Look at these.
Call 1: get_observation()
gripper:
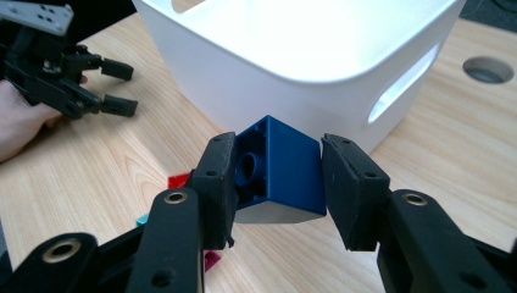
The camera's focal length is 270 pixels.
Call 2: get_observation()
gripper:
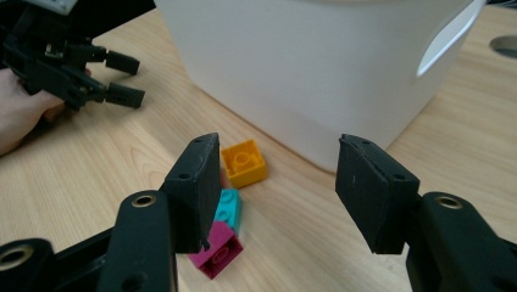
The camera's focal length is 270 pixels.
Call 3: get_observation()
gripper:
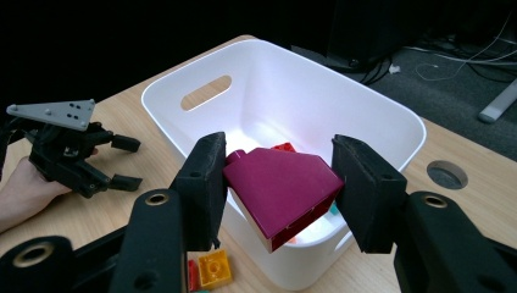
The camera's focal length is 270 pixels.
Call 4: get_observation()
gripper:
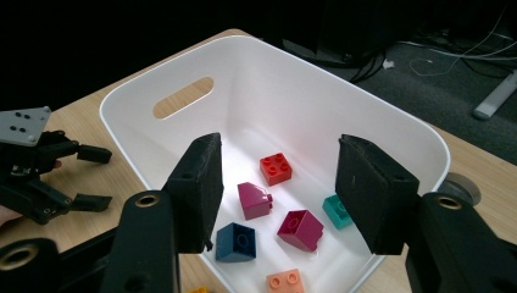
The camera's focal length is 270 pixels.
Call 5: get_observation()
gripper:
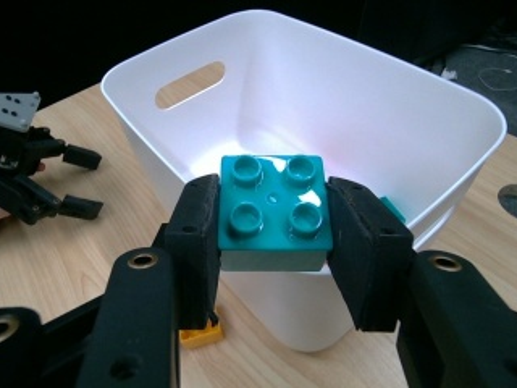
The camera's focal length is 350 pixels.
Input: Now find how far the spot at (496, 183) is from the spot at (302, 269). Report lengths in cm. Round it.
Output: 35
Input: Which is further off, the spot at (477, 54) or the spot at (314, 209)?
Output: spot at (477, 54)
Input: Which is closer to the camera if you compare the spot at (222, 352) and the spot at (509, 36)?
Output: spot at (222, 352)
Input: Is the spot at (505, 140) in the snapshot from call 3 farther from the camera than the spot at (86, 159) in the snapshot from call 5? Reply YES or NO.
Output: YES
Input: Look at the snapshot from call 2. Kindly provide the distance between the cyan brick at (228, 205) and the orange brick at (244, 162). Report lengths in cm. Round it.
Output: 5
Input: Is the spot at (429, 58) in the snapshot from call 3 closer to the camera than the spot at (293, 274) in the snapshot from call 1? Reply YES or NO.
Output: NO
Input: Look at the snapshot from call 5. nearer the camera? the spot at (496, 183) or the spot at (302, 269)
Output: spot at (302, 269)
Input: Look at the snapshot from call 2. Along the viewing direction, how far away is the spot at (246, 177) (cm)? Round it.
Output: 22
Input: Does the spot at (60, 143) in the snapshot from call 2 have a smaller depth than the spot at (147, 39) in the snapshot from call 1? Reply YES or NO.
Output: YES
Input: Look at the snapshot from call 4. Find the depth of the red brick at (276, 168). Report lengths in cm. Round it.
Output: 33
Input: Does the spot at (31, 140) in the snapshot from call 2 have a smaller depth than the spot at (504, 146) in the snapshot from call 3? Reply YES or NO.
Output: YES
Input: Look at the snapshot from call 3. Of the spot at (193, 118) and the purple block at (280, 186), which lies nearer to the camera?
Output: purple block at (280, 186)
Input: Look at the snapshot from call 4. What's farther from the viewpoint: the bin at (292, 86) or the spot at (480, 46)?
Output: spot at (480, 46)
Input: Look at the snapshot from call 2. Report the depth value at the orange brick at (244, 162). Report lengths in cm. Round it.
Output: 23
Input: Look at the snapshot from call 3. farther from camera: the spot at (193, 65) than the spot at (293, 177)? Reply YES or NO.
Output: YES
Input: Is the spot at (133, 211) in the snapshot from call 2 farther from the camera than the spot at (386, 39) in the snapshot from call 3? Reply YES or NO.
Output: NO
